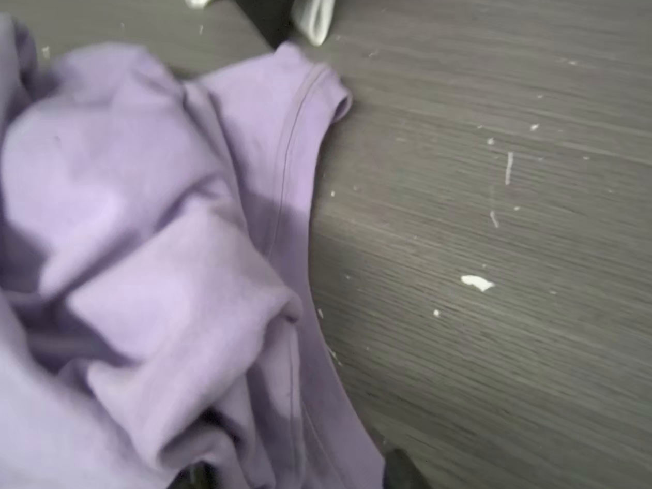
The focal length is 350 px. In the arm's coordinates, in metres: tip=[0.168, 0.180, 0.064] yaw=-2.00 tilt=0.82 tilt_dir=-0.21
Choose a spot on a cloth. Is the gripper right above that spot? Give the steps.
Cloth: at (76, 304)
Going straight down, the gripper lands at: (326, 442)
Offset right in the picture ≈ -0.073 m
Offset up in the picture ≈ 0.044 m
Picture right, in the arm's axes = (cos(yaw), sin(yaw)) = (cos(-2.00), sin(-2.00)) = (-0.416, -0.909)
Picture up, in the arm's axes = (-sin(yaw), cos(yaw)) = (0.909, -0.416)
Move = offset right · picture right + offset up · picture up = -0.073 · (-0.416, -0.909) + 0.044 · (0.909, -0.416) = (0.070, 0.048) m
New position = tip + move = (0.168, 0.180) + (0.070, 0.048) = (0.238, 0.228) m
Distance to move = √(0.070² + 0.048²) = 0.085 m
Lined up (within 0.02 m)? 0.085 ≥ 0.02, so no
